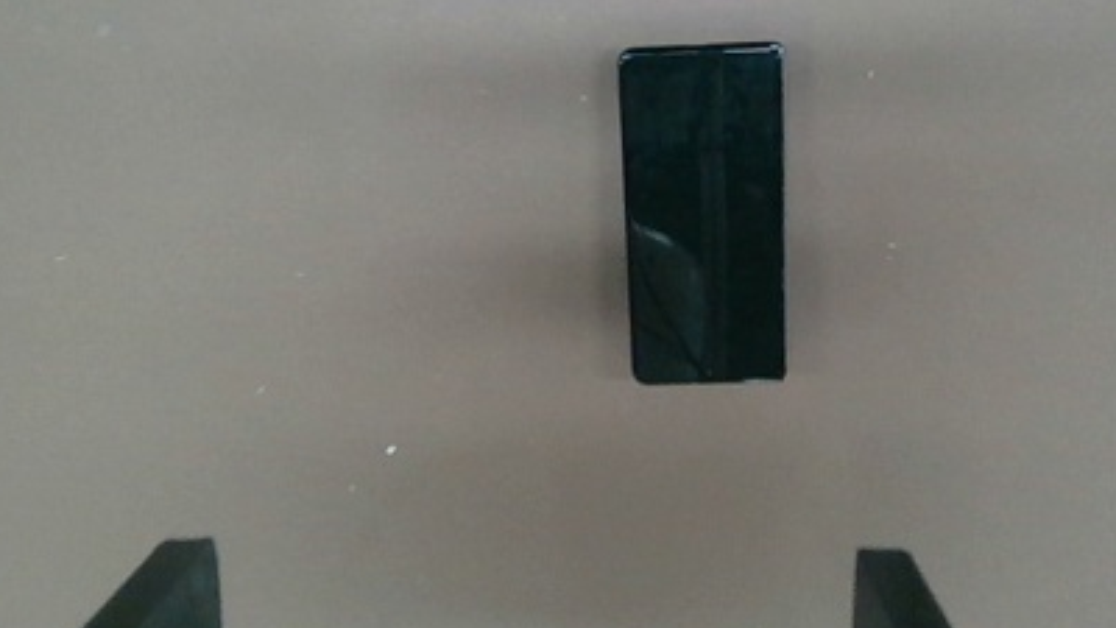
(1) I'm about to grab the phone. How wide is it?
A) 5 centimeters B) 10 centimeters C) 7 centimeters
Solution: C
(2) Guess the length of the phone.
A) 76 centimeters B) 34 centimeters C) 7 centimeters D) 16 centimeters
Solution: D
